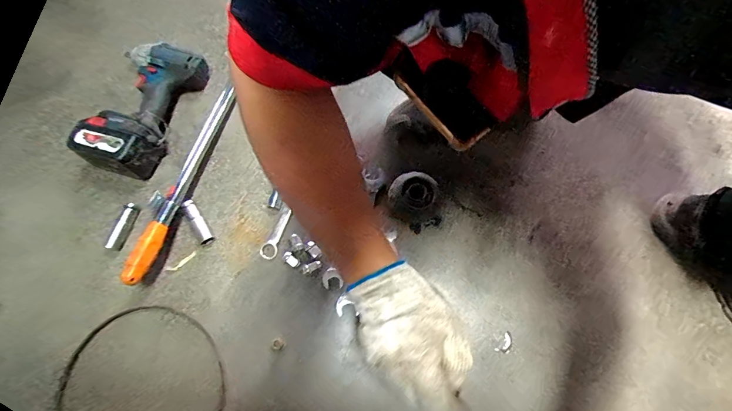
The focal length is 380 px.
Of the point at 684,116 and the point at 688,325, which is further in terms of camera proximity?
the point at 684,116

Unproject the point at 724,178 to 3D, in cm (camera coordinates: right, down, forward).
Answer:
(61.1, -4.7, 65.3)

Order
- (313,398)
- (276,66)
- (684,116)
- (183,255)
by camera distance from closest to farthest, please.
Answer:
1. (276,66)
2. (313,398)
3. (183,255)
4. (684,116)

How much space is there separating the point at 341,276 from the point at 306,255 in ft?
0.211

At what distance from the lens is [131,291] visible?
1.952 ft

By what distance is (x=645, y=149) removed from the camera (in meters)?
0.682

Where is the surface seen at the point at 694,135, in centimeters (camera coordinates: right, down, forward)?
(58.3, -12.4, 68.0)

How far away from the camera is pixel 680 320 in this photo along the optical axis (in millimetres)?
593

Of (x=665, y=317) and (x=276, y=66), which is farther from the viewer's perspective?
(x=665, y=317)

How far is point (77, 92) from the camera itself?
64.7 centimetres

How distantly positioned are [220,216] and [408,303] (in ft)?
1.373

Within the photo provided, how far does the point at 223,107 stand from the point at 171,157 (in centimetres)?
12.4

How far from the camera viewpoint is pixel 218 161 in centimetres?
66.8

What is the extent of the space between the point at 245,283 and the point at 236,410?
180 mm

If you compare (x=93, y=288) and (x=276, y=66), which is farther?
(x=93, y=288)

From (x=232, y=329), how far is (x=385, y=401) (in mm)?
254

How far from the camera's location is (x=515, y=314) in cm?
59.4

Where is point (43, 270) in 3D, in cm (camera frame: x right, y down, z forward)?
(-50.0, 10.0, 59.3)

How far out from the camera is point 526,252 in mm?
625

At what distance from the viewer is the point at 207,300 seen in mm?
600

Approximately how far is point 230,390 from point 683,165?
32.62 inches

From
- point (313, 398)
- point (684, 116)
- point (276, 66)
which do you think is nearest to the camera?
point (276, 66)

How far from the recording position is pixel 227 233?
24.75 inches
